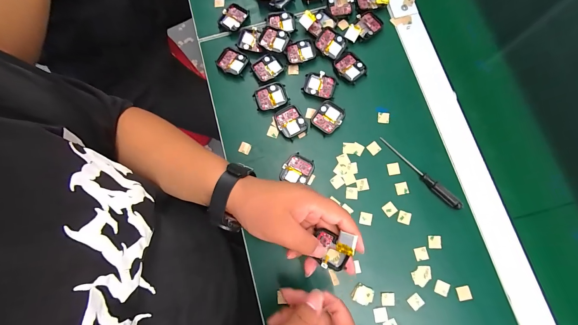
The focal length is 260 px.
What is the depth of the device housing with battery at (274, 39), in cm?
38.0
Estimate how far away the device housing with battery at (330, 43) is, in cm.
37.8
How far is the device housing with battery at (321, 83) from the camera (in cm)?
36.8
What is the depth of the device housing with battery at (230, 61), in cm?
38.5
